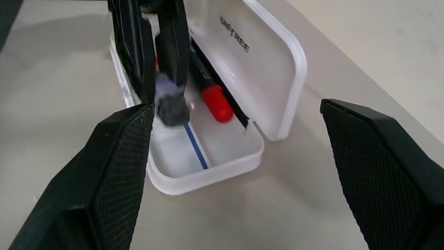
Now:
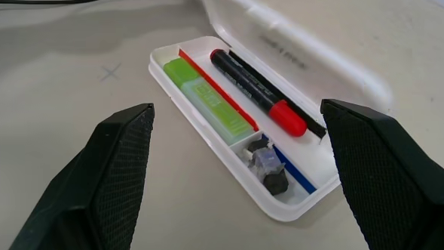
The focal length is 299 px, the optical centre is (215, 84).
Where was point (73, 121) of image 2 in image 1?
[41, 121]
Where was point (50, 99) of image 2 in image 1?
[20, 99]
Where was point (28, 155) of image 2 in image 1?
out of view
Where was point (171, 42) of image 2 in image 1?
hidden
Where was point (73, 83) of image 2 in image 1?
[46, 83]
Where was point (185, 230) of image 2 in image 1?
[147, 235]
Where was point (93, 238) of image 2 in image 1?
on the gripper
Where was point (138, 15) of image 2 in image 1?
hidden
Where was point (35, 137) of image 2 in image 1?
out of view
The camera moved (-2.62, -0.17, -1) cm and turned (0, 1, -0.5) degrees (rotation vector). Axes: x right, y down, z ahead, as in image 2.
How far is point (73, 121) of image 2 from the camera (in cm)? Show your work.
Same point in image 1: (41, 121)
Lens distortion: small
With the camera's turn undone = (41, 121) rotated by (0, -1, 0.5) degrees = (34, 120)
Parallax in x = 34 − 73 = -39 px
Pixels from centre = 34 − 215 = -181 px
Depth = (focal length × move right − pixels from centre × move ahead) / parallax = (299 × (-2.62) − (-181) × (-1)) / (-39) = (-783.38 − 181) / (-39) = -964.38 / (-39) = 24.7 cm
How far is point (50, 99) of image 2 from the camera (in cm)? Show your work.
Same point in image 1: (20, 99)
Lens distortion: small
With the camera's turn undone = (20, 99) rotated by (0, -1, 0.5) degrees = (12, 97)
Parallax in x = 12 − 50 = -38 px
Pixels from centre = 12 − 215 = -203 px
Depth = (focal length × move right − pixels from centre × move ahead) / parallax = (299 × (-2.62) − (-203) × (-1)) / (-38) = (-783.38 − 203) / (-38) = -986.38 / (-38) = 26.0 cm
